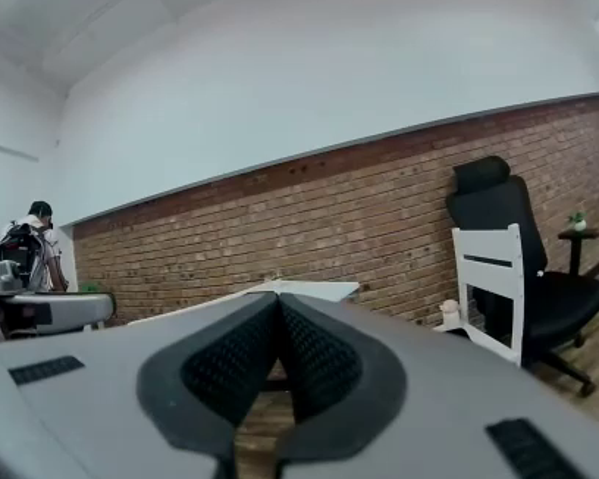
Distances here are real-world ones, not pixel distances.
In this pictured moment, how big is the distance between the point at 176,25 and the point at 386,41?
68.58 inches

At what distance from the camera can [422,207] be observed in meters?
1.173

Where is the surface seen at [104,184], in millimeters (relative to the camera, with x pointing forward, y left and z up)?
(1346, 1537, 355)

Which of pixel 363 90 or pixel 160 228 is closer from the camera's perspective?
pixel 363 90

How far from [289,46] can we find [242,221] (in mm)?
1174

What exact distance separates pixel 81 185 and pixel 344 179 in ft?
7.169

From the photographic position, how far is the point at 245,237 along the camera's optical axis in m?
1.331

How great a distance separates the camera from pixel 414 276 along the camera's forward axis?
120.6 centimetres

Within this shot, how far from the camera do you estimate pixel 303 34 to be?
1.038m

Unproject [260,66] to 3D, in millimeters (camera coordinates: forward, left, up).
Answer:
(1098, 239, 1071)

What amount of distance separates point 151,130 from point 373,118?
4.883 feet

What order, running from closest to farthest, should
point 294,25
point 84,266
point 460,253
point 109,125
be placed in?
point 460,253
point 294,25
point 109,125
point 84,266

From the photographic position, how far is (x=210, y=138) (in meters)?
1.184

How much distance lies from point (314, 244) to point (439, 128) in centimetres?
103.7

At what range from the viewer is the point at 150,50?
3.943ft

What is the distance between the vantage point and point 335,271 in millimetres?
1268

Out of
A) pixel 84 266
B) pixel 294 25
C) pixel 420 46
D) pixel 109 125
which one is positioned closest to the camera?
pixel 420 46

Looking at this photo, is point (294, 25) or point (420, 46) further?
point (294, 25)

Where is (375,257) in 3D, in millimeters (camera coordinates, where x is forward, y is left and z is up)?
(1231, -420, -110)

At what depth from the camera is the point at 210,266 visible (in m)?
1.376

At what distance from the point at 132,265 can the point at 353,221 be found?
162.3 centimetres

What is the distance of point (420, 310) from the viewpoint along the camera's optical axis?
1212 mm

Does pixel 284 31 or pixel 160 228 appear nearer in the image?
pixel 284 31
